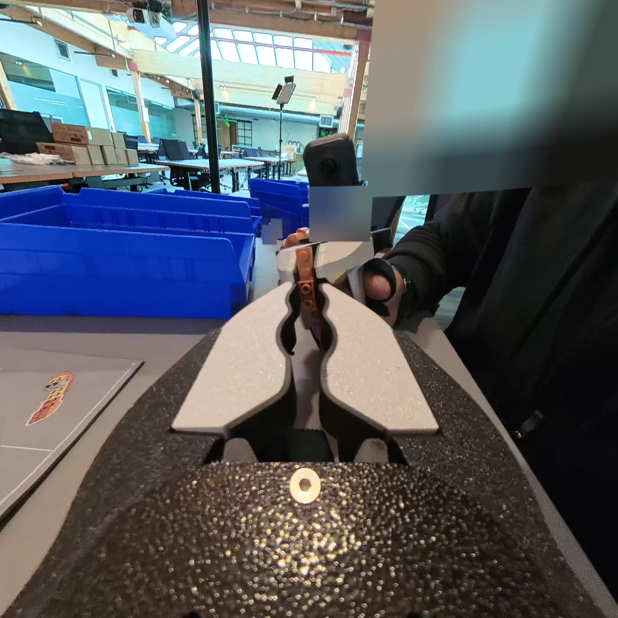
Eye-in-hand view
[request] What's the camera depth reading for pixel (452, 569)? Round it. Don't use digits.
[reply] four centimetres
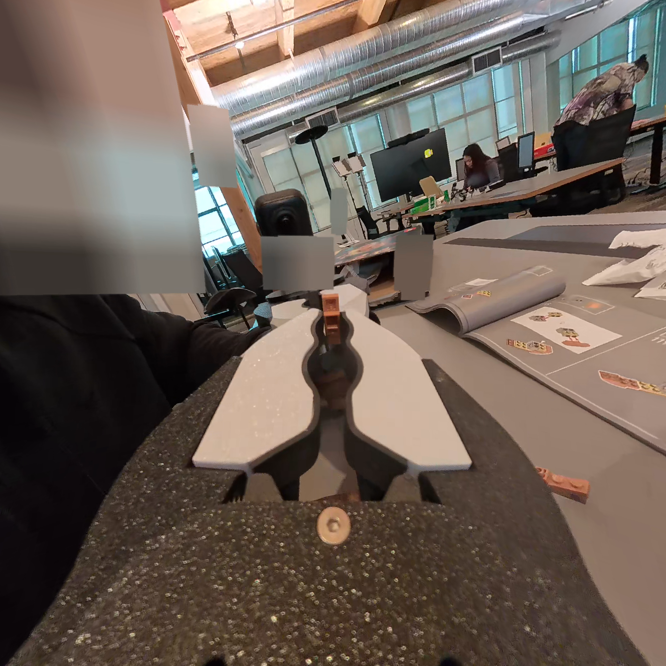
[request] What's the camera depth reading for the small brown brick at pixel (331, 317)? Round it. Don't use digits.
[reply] thirteen centimetres
